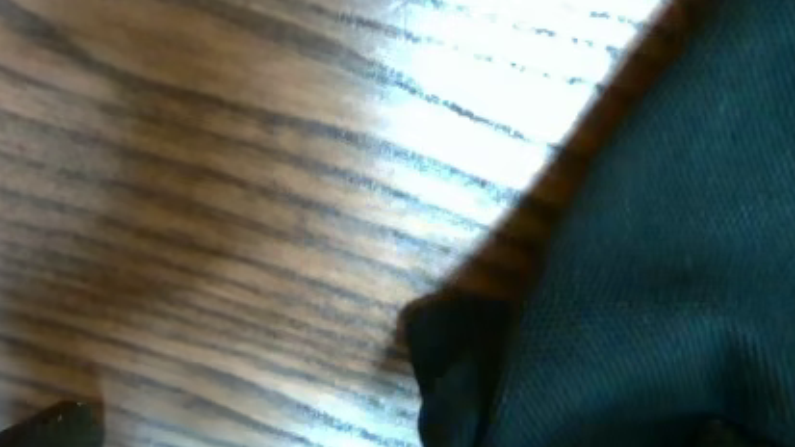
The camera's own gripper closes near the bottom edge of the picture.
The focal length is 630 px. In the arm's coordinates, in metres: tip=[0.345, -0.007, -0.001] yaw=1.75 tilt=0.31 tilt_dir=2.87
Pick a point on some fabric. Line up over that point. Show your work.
Fabric: pixel (774, 289)
Where the gripper would land: (386, 411)
Offset right in the image ~ 0.061 m
Offset up in the image ~ 0.022 m
Image right, in the arm's axes = (cos(yaw), sin(yaw)) = (cos(1.75), sin(1.75)) = (-0.178, 0.984)
Image up, in the arm's axes = (-sin(yaw), cos(yaw)) = (-0.984, -0.178)
Move = offset right * image right + offset up * image up = 0.061 * (-0.178, 0.984) + 0.022 * (-0.984, -0.178) = (-0.033, 0.056) m
Target = tip + move = (0.345, -0.007) + (-0.033, 0.056) = (0.312, 0.049) m
Distance to move = sqrt((-0.033)**2 + 0.056**2) = 0.065 m
Lined up to begin with (within 0.02 m)? 0.065 >= 0.02, so no
